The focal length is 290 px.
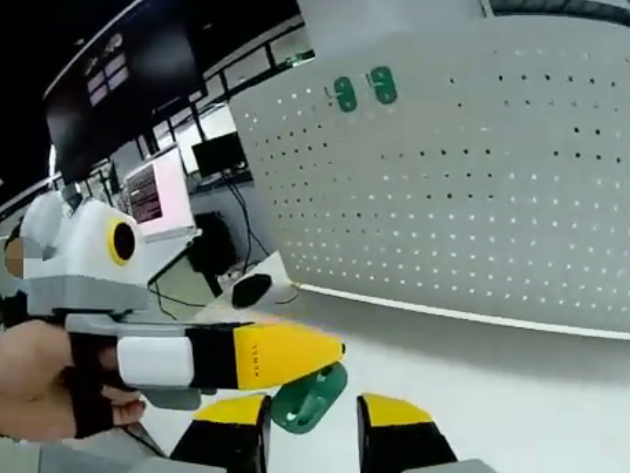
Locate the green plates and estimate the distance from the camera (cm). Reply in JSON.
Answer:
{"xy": [384, 85], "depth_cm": 29.0}

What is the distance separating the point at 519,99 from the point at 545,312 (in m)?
0.26

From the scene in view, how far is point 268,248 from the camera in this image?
2507 mm

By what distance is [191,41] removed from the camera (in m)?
0.48

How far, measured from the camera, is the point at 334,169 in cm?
38.8

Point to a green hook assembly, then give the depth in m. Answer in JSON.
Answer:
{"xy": [308, 402], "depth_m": 0.116}

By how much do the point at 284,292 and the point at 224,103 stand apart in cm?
461.6

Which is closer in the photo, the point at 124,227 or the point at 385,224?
the point at 124,227

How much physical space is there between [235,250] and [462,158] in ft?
8.43

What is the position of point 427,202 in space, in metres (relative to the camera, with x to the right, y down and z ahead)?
(0.134, -0.042, 0.329)

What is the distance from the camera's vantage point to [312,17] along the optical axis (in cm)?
239.6

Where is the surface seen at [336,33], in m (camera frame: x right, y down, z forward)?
(0.219, -2.036, 2.385)

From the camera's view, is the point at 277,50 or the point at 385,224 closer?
the point at 385,224

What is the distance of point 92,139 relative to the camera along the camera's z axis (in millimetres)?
593

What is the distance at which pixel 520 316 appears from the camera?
1.003ft

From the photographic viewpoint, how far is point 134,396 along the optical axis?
141 mm

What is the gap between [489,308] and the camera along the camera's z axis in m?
0.33

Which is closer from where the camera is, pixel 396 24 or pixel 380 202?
pixel 380 202

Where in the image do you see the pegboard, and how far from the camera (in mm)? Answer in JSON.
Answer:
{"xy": [500, 198], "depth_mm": 270}

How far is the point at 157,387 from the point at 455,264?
34.8 cm
